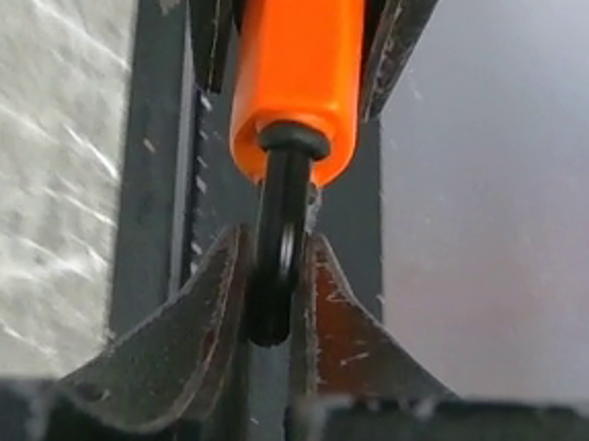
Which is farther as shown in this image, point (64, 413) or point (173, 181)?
point (173, 181)

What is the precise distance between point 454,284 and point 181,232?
17.9 cm

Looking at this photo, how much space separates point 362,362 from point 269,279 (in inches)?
1.15

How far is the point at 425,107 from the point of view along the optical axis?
486mm

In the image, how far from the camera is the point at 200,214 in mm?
385

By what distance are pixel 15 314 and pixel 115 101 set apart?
0.10 meters

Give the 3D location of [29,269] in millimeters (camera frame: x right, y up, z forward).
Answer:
(-108, -20, 334)

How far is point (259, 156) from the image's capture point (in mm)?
117

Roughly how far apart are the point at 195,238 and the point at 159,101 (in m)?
0.07

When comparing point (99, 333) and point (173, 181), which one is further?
point (173, 181)

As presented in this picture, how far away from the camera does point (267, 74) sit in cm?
11.1

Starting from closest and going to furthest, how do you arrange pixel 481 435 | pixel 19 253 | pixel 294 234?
pixel 481 435
pixel 294 234
pixel 19 253

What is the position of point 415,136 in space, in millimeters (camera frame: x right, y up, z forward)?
(72, 51, 476)

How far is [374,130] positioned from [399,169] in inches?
1.08

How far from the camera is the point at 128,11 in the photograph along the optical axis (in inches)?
14.86

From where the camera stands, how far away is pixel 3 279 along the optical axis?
0.33m

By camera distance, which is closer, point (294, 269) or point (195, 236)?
point (294, 269)

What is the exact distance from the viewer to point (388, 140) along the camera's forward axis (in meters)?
0.46

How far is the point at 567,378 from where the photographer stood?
0.53 meters

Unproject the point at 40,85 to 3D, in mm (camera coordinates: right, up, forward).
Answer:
(-110, 59, 347)

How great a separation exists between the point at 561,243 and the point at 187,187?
28.6cm

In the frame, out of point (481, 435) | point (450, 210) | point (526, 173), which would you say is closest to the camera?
point (481, 435)

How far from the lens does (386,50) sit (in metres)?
0.13
